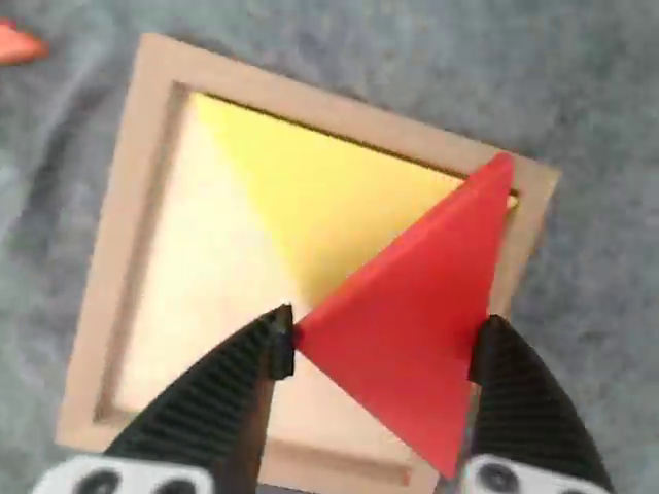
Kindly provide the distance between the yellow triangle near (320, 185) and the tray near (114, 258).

Around 60 mm, point to point.

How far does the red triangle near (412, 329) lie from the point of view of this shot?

It's roughly 125 mm from the lens.

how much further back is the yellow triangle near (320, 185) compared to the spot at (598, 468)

Depth difference is 54 mm.

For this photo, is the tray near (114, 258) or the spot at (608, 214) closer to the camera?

It looks like the tray near (114, 258) is nearer.

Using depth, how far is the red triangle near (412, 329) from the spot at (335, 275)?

About 27 mm.

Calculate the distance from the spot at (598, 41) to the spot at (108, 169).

Estimated: 147 mm.

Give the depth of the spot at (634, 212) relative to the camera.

It's 150 mm away.

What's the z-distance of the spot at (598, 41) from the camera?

Depth: 138 mm.

